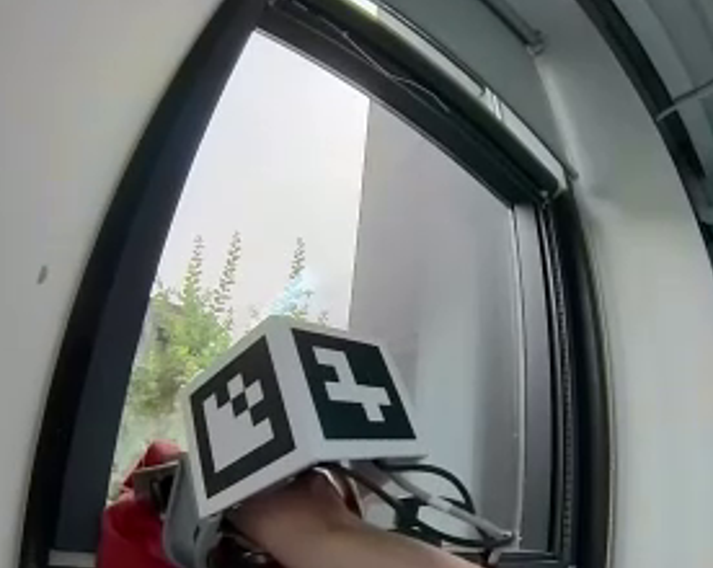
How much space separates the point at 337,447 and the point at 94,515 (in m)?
0.185

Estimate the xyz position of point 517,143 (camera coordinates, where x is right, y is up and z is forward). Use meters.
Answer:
(0.319, 0.296, 0.806)

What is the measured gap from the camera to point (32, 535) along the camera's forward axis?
0.154 metres

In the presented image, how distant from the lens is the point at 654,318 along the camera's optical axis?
2.060ft

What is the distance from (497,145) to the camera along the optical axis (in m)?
0.794

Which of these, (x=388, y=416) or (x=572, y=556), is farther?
(x=572, y=556)

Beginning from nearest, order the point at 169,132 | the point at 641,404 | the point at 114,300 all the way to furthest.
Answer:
1. the point at 114,300
2. the point at 169,132
3. the point at 641,404

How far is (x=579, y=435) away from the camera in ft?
1.965

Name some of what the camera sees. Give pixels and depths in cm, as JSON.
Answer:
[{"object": "red cloth", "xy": [140, 540], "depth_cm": 18.2}]

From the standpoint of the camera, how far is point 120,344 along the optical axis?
240 mm

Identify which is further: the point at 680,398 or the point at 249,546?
the point at 680,398

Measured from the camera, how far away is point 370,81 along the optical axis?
0.703 m

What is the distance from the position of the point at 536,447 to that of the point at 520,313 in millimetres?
280

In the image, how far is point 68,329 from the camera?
0.218 m

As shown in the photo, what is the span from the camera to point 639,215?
2.436ft

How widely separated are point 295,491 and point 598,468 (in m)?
0.633

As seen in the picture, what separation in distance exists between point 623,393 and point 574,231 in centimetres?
35.9

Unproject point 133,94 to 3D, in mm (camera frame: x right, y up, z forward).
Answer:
(-152, 147, 266)
